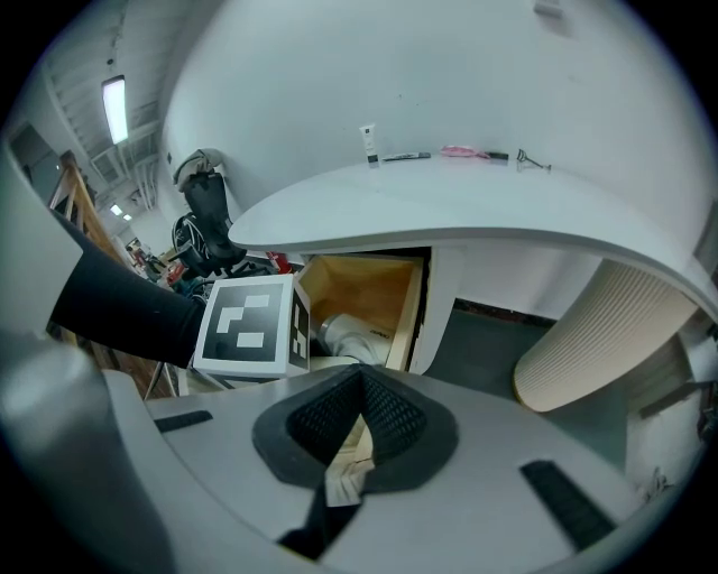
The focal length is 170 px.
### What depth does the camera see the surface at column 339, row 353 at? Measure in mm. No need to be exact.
219mm

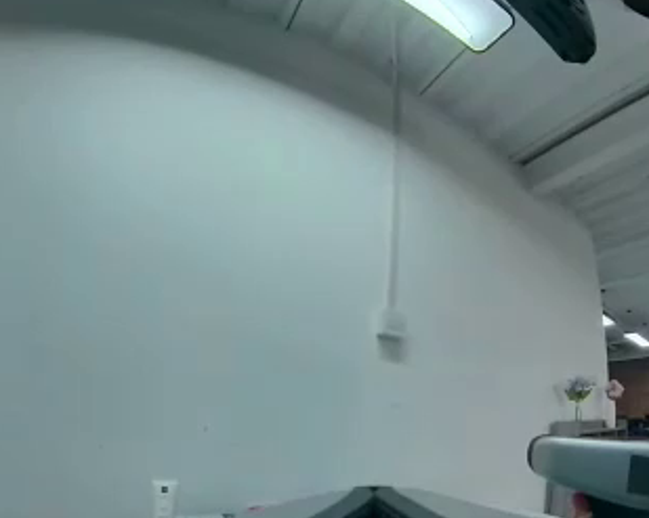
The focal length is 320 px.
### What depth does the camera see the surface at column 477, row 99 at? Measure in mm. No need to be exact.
1487mm

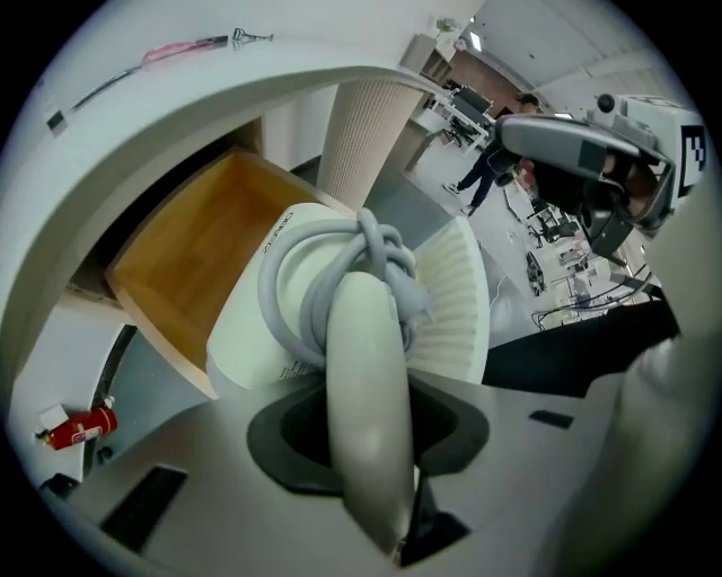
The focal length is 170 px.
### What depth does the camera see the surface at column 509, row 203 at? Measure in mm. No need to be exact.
2543mm

